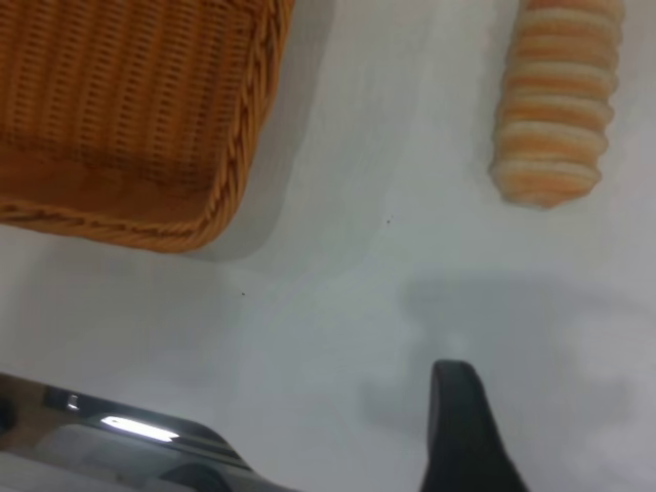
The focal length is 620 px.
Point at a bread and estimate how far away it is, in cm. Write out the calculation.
Pixel: (554, 101)
Endpoints: (502, 92), (611, 108)
Apparent span = sqrt((611 - 502)**2 + (108 - 92)**2) = 110 px
Actual span ~ 6.0 cm
Distance from the camera = focal length * actual span / apparent span = 620 * 6.0 / 110 = 33.8 cm
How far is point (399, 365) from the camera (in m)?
0.38
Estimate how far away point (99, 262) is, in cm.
40.7
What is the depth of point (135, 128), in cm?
39.8
